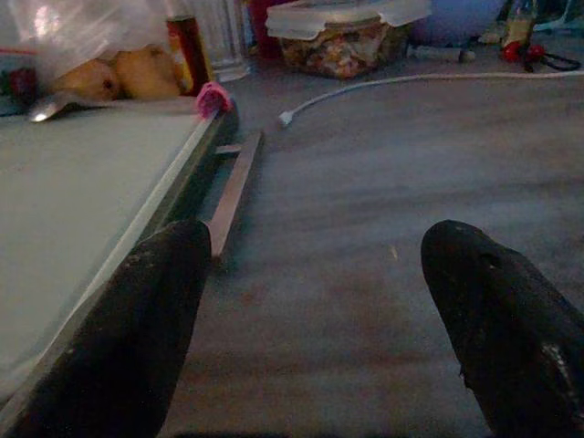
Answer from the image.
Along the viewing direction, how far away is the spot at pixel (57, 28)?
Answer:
~315 millimetres.
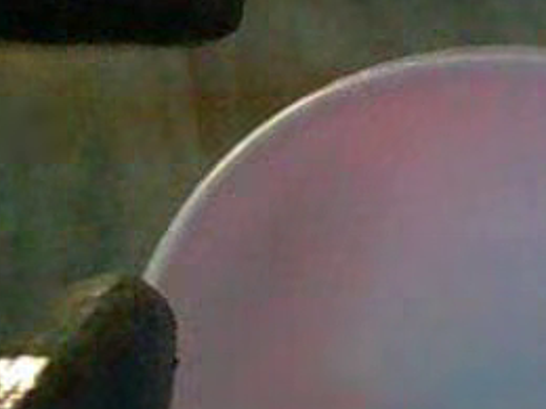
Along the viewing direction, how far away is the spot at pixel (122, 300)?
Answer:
~92 millimetres.
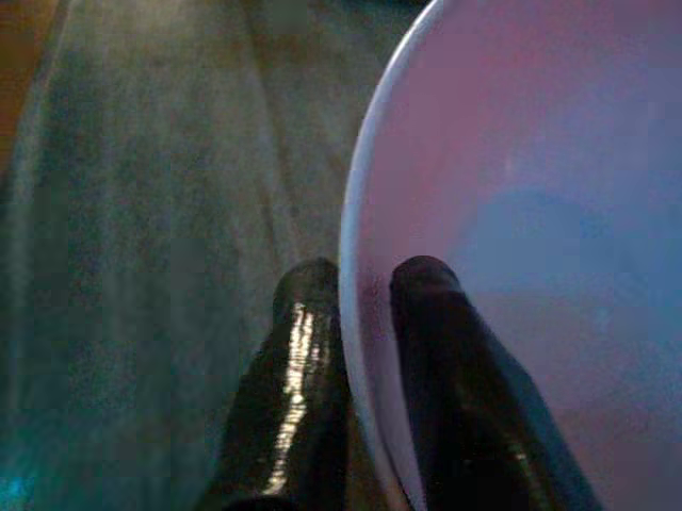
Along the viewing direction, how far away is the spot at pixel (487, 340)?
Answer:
~68 millimetres.
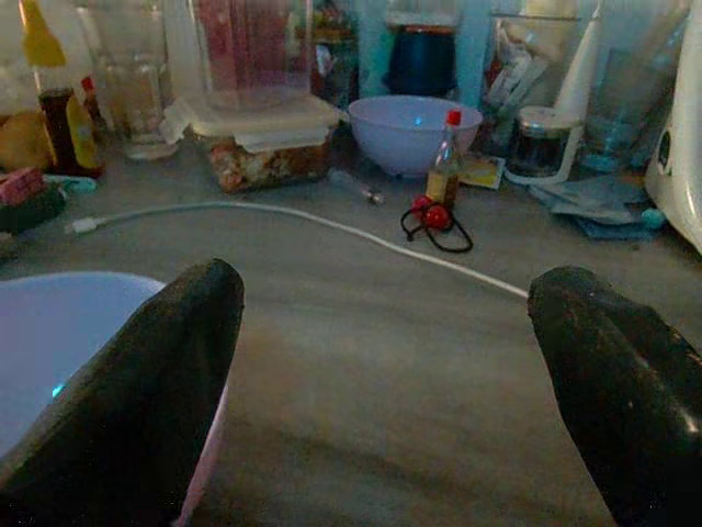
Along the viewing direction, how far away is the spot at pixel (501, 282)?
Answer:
~293 millimetres.
